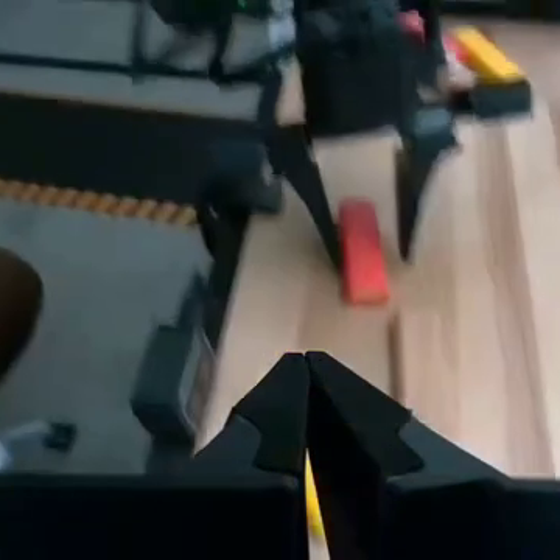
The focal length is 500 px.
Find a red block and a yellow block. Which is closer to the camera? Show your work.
Red block: pixel (366, 273), depth: about 30.4 cm
Yellow block: pixel (479, 53), depth: about 42.5 cm
Depths: 30.4 < 42.5
Closer to the camera: red block
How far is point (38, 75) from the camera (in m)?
1.824
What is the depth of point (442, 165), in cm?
37.3
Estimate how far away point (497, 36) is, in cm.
46.2
